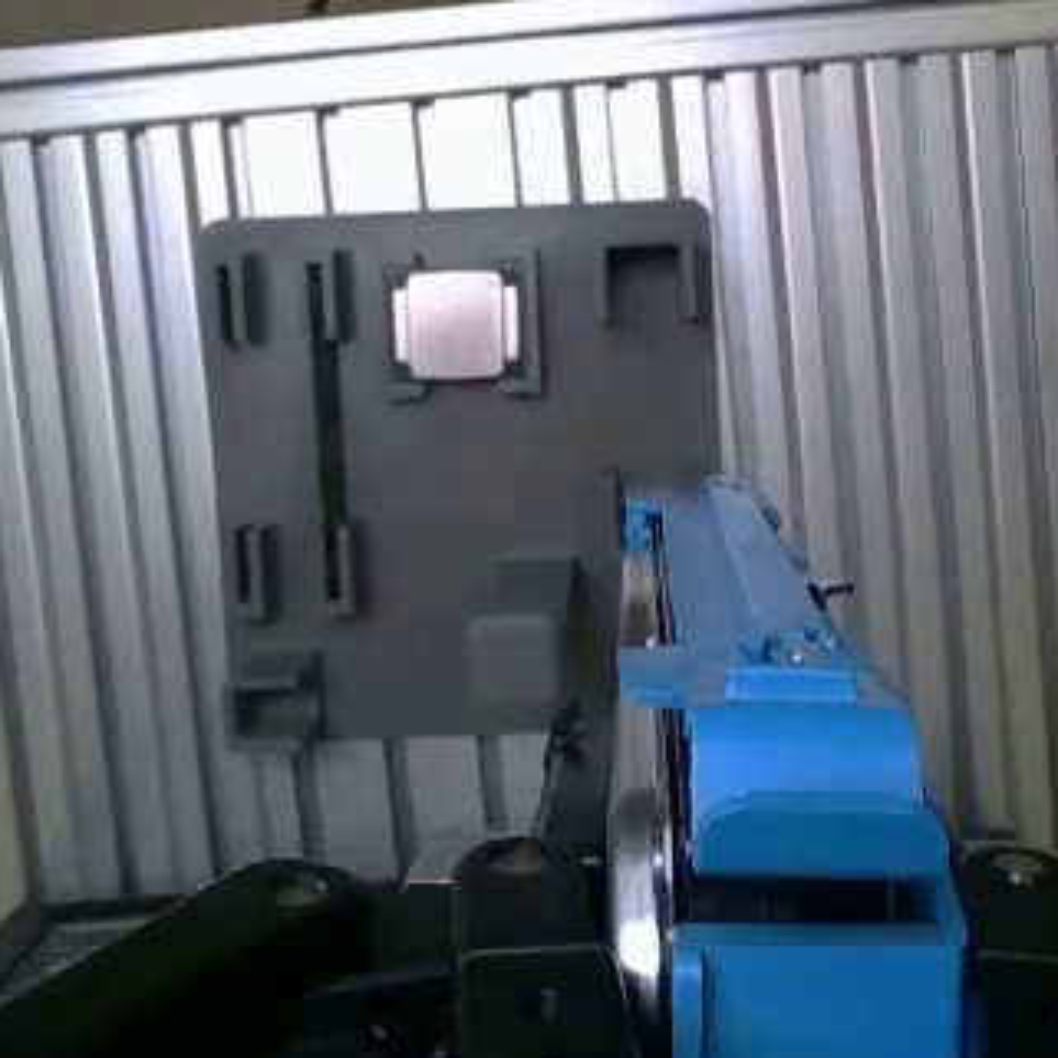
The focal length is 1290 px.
To push the disk off the farther of the photo's left and right edges, which side of it do I poke, right or left? right
Which side of the small square chip at (463,327), left or right in the camera view, faces away from the disk? left
Is it true that the part of the grey fixture plate at (311,535) is anywhere but the right half of the image? yes
